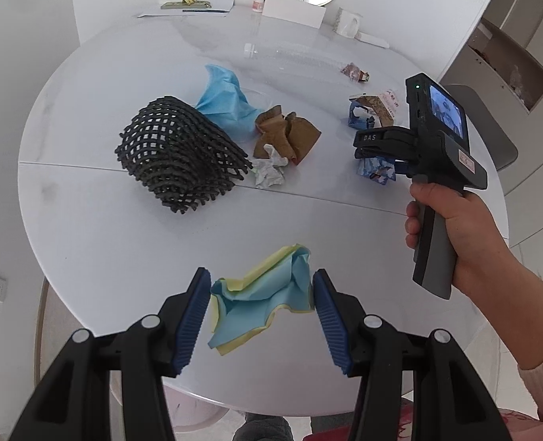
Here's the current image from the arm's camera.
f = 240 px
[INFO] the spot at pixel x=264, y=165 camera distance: 0.267 meters.
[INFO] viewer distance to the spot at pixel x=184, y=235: 0.236 meters.
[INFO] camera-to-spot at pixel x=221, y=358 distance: 0.193 meters.
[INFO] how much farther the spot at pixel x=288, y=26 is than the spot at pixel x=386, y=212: 0.255 meters.
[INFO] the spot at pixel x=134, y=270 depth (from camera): 0.208 meters.
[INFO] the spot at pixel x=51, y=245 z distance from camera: 0.190 meters.
